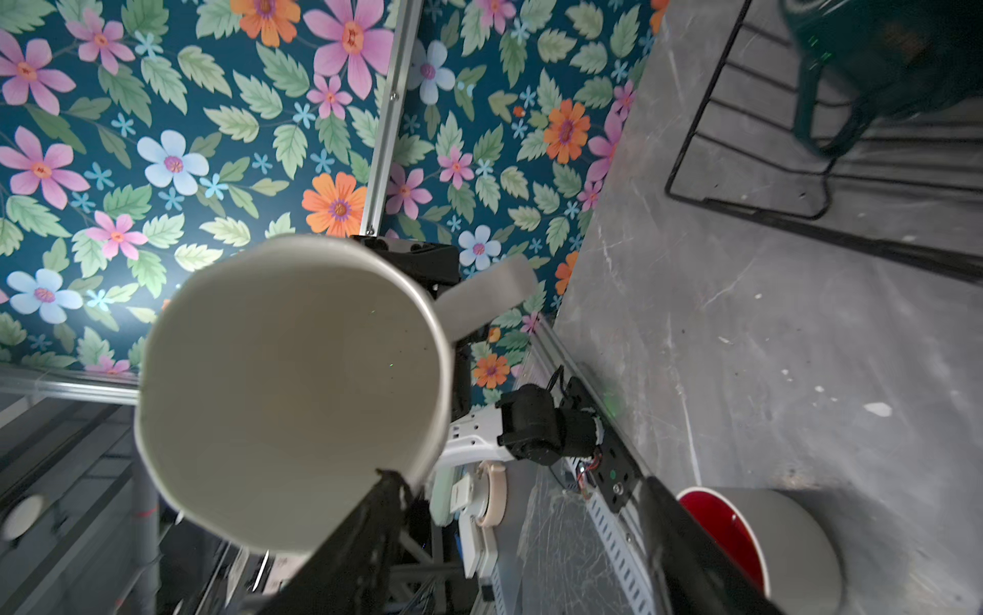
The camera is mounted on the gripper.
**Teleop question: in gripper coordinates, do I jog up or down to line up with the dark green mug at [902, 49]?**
up

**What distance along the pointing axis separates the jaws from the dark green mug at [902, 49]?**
16.6cm

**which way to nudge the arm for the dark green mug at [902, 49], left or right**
right

